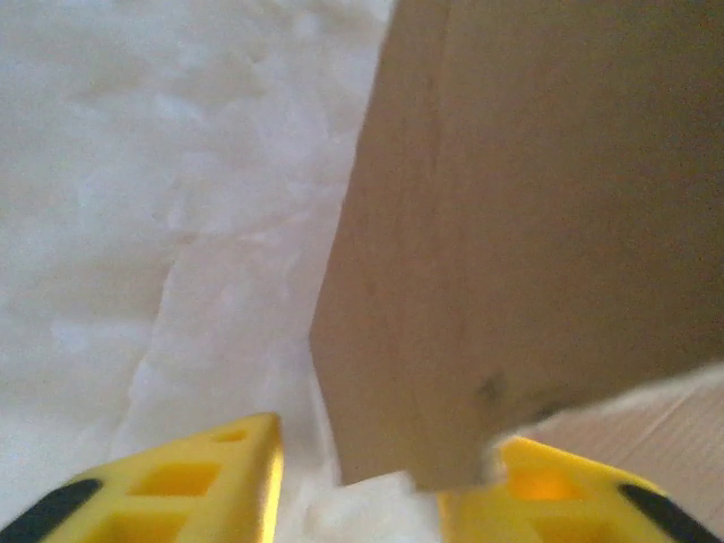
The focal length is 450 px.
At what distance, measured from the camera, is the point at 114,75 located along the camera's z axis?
0.16 metres

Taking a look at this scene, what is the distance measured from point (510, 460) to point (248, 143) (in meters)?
0.14

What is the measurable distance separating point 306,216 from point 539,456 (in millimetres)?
116

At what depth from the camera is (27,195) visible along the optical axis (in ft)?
0.43

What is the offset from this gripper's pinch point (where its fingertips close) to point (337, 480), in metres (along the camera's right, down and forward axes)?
(-0.006, 0.028, 0.041)

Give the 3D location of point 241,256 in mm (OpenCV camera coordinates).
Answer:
(-38, -6, 150)

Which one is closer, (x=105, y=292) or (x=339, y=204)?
(x=105, y=292)

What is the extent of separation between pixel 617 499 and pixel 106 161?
15.9 centimetres

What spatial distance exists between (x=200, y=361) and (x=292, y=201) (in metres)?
0.07

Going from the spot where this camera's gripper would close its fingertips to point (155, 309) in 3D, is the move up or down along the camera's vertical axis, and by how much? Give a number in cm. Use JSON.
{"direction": "up", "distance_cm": 2.4}

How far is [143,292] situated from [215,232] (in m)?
0.03

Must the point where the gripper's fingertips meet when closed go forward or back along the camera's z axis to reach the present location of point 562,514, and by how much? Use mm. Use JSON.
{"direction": "back", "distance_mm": 36}

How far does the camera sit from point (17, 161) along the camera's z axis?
0.440 feet

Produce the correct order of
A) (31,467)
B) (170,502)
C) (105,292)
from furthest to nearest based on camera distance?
(105,292) > (31,467) > (170,502)

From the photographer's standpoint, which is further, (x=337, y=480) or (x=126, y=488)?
(x=337, y=480)

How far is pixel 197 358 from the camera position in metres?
0.13

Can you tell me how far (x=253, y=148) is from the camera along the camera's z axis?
16.8cm

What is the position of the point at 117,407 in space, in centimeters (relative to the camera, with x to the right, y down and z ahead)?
(-6.5, 3.6, 12.0)

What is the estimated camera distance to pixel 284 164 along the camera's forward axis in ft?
0.56

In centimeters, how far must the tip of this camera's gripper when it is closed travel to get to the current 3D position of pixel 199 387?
5.9

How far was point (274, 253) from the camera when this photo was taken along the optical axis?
0.15 meters

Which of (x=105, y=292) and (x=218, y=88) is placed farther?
(x=218, y=88)

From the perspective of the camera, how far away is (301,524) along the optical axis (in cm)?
12.6

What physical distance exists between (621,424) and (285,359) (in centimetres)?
14.2

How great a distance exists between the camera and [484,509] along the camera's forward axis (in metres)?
0.06

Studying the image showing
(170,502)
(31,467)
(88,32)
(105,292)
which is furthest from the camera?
(88,32)

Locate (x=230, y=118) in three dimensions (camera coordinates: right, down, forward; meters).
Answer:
(-0.047, -0.060, 0.169)
